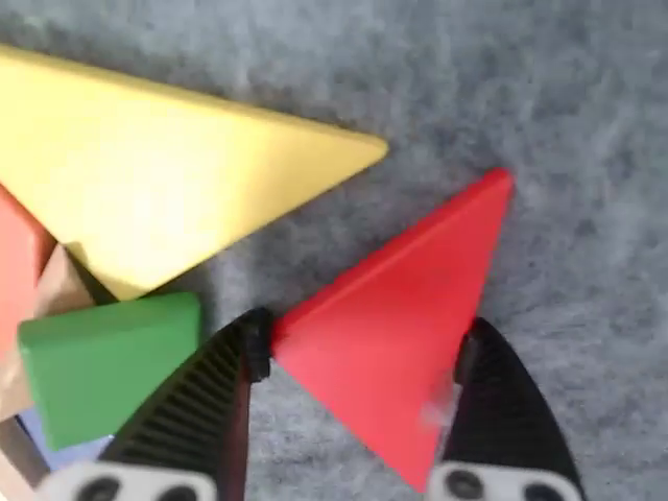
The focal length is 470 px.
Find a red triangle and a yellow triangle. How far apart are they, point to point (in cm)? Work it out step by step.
Red triangle: pixel (396, 325), depth ≈ 11.1 cm
Yellow triangle: pixel (156, 187), depth ≈ 9.4 cm
Difference in the image plane ≈ 5.8 cm
Depth difference = 11.1 − 9.4 = 1.7 cm
Distance = √(difference in the image plane² + depth difference²) = √(5.8² + 1.7²) = 6.0 cm
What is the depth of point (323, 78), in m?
0.092
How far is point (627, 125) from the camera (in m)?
0.093
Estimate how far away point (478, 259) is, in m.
0.102
